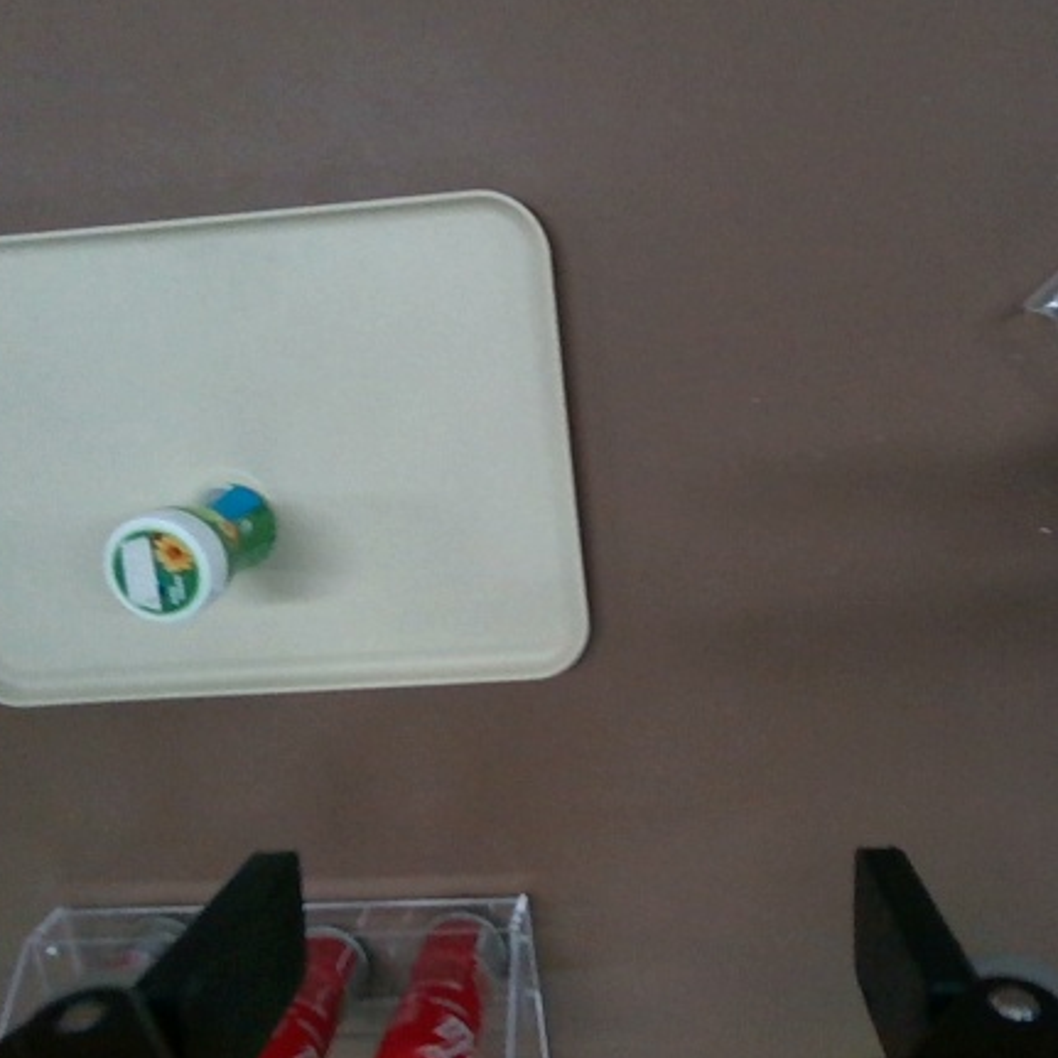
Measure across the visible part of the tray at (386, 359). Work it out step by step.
Physical span ≈ 27.1 cm
Edge pixels: (195, 219), (240, 693)
Apparent span = √((240 - 195)² + (693 - 219)²) = 476 px
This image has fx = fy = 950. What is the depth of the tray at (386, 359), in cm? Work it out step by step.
Depth = focal length × physical span / apparent span = 950 × 27.1 / 476 = 54.1 cm
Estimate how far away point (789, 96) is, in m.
0.463
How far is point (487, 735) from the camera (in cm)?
56.8
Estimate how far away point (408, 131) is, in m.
0.476
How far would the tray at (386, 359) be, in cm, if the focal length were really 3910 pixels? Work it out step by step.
Depth = focal length × physical span / apparent span = 3910 × 27.1 / 476 = 222.6 cm
